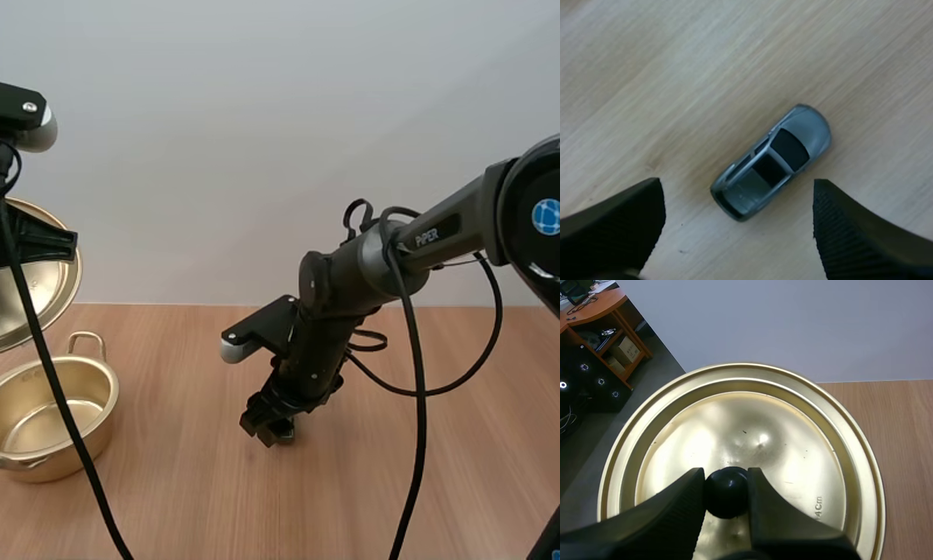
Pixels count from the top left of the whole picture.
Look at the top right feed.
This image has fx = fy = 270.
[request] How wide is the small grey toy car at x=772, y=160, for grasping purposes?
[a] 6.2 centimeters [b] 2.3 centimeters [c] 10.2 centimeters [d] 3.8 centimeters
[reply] [b]
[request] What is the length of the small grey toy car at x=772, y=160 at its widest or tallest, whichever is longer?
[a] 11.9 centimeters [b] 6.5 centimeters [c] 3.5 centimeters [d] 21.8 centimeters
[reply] [b]
